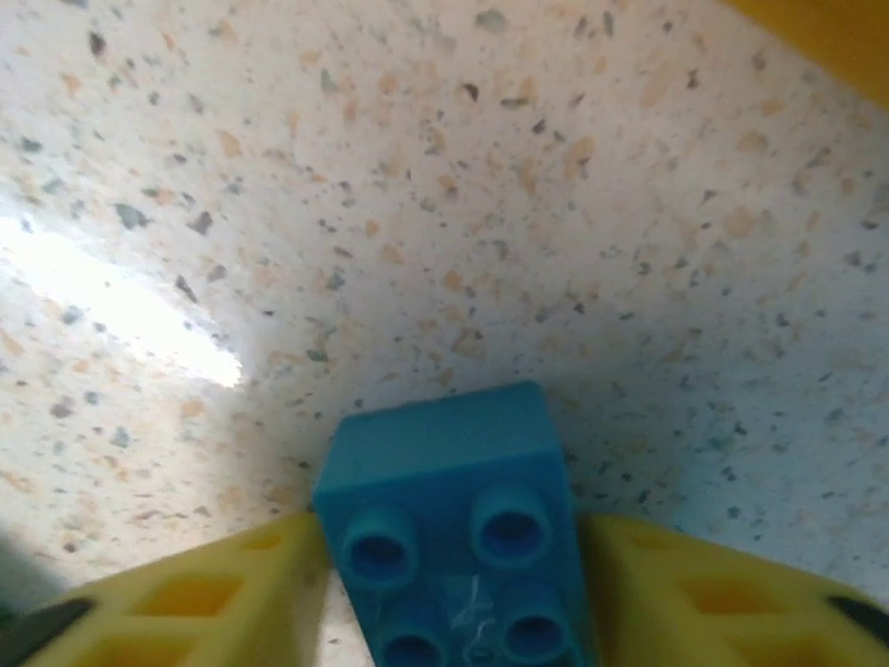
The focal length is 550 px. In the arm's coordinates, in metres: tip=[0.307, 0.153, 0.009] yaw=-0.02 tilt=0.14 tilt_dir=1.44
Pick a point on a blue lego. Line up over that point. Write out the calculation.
Blue lego: at (452, 516)
Going straight down, the gripper lands at: (454, 541)
Offset right in the picture ≈ 0.000 m
Offset up in the picture ≈ 0.020 m
Picture right, in the arm's axes = (cos(yaw), sin(yaw)) = (cos(-0.02), sin(-0.02)) = (1.000, -0.020)
Picture up, in the arm's axes = (-sin(yaw), cos(yaw)) = (0.020, 1.000)
Move = offset right · picture right + offset up · picture up = 0.000 · (1.000, -0.020) + 0.020 · (0.020, 1.000) = (0.000, 0.020) m
Target = tip + move = (0.307, 0.153) + (0.000, 0.020) = (0.307, 0.173) m
Distance to move = √(0.000² + 0.020²) = 0.02000 m
Lined up before moving (within 0.02 m)? 0.02000 ≥ 0.02, so no
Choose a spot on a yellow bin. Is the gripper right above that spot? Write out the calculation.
Yellow bin: at (820, 34)
Going straight down, the gripper lands at: (454, 541)
Offset right in the picture ≈ 0.044 m
Offset up in the picture ≈ 0.076 m
Picture right, in the arm's axes = (cos(yaw), sin(yaw)) = (cos(-0.02), sin(-0.02)) = (1.000, -0.020)
Picture up, in the arm's axes = (-sin(yaw), cos(yaw)) = (0.020, 1.000)
Move = offset right · picture right + offset up · picture up = 0.044 · (1.000, -0.020) + 0.076 · (0.020, 1.000) = (0.046, 0.075) m
Target = tip + move = (0.307, 0.153) + (0.046, 0.075) = (0.353, 0.228) m
Distance to move = √(0.046² + 0.075²) = 0.088 m
Lined up (within 0.02 m)? 0.088 ≥ 0.02, so no
